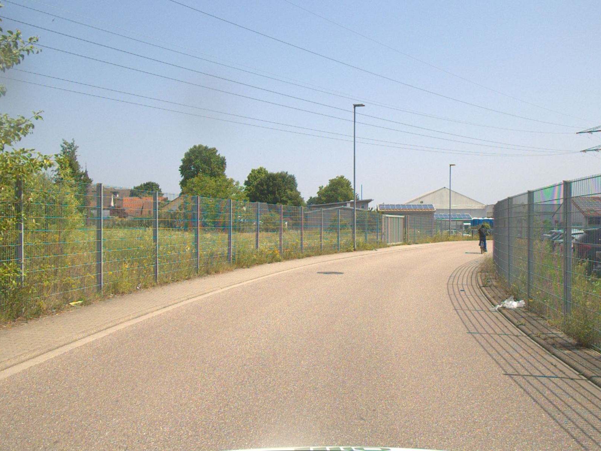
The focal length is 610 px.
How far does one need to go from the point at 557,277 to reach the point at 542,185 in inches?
67.9

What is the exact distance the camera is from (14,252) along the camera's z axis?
9725 millimetres

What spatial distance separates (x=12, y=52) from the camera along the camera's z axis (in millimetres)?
8596

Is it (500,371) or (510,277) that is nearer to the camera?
(500,371)

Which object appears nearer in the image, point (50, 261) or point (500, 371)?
point (500, 371)

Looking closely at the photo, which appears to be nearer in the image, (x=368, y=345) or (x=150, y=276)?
(x=368, y=345)

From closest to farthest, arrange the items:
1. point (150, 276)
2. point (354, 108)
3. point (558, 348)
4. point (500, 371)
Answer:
point (500, 371) → point (558, 348) → point (150, 276) → point (354, 108)

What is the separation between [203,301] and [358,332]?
3.98m

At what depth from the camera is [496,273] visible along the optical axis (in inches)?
682

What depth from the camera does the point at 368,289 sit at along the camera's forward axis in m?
14.4

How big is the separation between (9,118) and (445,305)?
807 cm

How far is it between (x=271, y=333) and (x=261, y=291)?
16.3 feet

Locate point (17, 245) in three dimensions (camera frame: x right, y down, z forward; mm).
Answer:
(-4181, 278, 9036)

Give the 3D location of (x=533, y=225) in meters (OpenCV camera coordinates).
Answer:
(4.25, 0.00, 10.97)

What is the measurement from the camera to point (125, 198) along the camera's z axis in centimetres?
1249

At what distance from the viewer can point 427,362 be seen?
271 inches

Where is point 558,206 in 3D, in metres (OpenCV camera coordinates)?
(3.94, -0.27, 9.20)

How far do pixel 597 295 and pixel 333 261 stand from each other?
16402mm

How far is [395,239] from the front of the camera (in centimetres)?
4326

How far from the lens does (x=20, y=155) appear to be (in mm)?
8665

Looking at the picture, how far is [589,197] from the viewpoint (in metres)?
7.76

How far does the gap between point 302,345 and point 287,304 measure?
12.9 feet

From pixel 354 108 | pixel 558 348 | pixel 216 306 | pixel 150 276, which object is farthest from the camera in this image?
pixel 354 108
